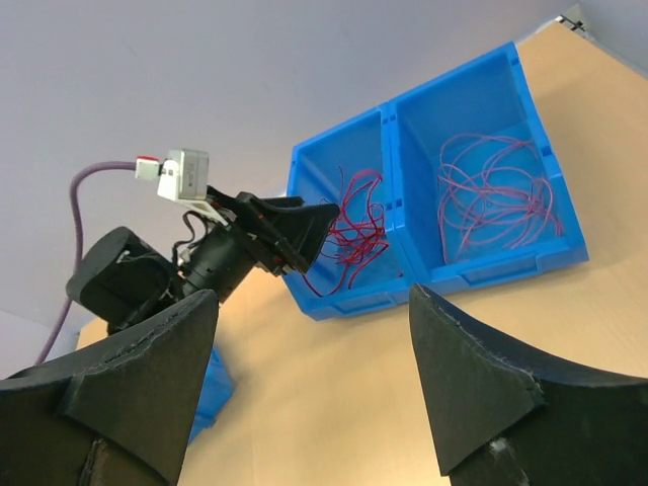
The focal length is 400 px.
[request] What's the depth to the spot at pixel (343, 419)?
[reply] 440 millimeters
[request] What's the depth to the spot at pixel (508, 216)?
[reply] 448 millimeters
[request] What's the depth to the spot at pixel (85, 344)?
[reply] 877 millimeters
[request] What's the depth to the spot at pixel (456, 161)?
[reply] 529 millimeters
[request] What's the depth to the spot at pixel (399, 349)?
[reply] 446 millimeters
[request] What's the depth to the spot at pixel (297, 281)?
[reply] 467 millimeters
